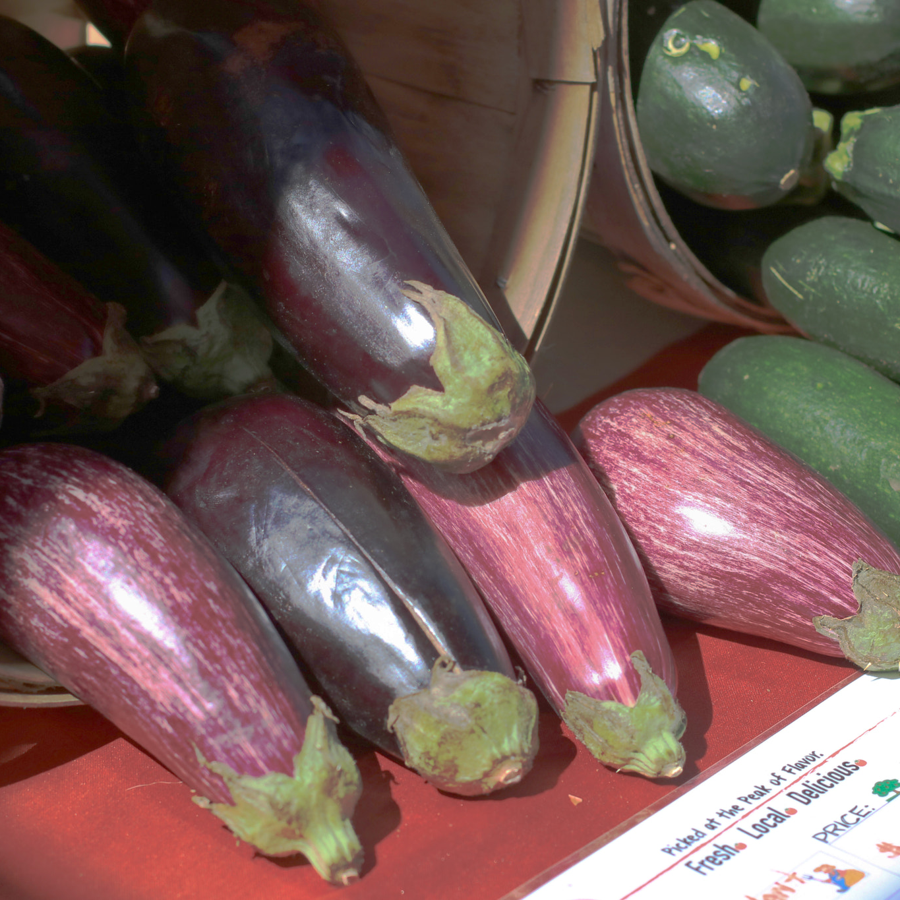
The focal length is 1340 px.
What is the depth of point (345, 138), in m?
0.475
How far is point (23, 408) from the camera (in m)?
0.481
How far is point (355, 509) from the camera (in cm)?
44.5
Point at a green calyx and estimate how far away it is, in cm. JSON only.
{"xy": [465, 394], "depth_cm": 43.0}
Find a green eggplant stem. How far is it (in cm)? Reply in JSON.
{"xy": [300, 803], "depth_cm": 38.7}
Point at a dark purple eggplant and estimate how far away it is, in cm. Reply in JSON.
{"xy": [154, 643], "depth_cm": 40.2}
